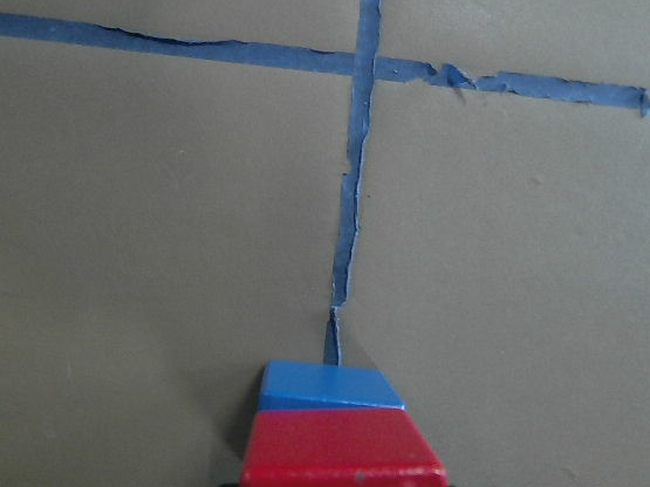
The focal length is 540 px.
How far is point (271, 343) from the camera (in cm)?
23.2
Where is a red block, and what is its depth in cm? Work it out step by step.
Pixel: (319, 452)
Edges: (246, 453), (433, 453)
Size in pixels = 433 - 246 = 187 px
Actual size: about 4.8 cm
Distance = focal length * actual size / size in pixels = 540 * 4.8 / 187 = 13.9 cm
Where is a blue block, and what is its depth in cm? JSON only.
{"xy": [316, 390], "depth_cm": 19.3}
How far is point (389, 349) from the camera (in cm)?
23.4
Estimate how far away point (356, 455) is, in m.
0.138
